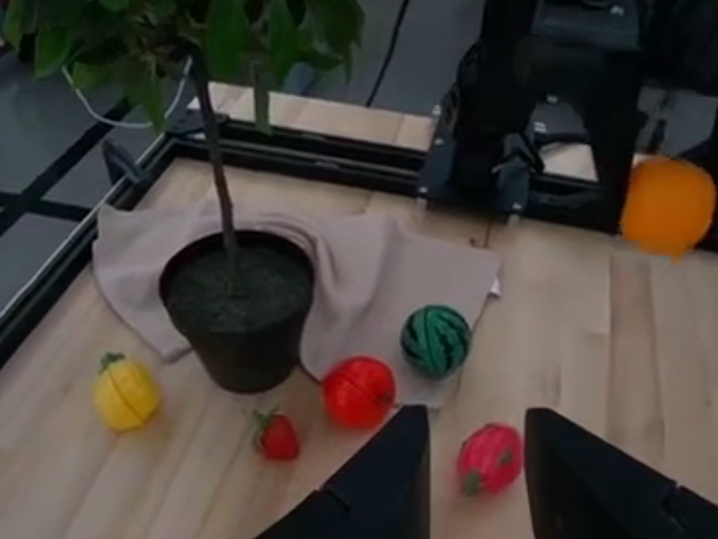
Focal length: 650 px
Query: Direction to move the potted plant so it's aligned with the gripper (right/left, image frame)?
Result: Right
Query: In terms of horizontal position, is the gripper to the right of the red fruit near (488, 462)? Yes or no?
Result: No
Query: Compared to the small strawberry near (278, 444), is the red fruit near (488, 462) more to the left or to the right in this photo?
Result: Right
Query: What is the depth of the potted plant relative to the red fruit near (488, 462), as seen from the camera: farther or closer?
Result: Closer
